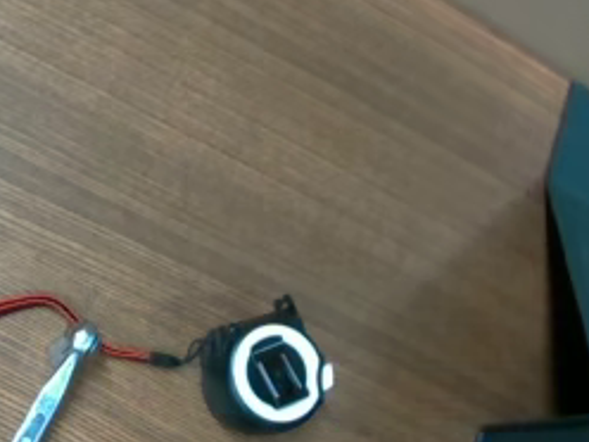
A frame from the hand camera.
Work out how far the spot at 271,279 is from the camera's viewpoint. 0.414 metres.
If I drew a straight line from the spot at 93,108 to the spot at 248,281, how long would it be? 0.122 metres.
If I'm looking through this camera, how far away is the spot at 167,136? 0.412 metres.
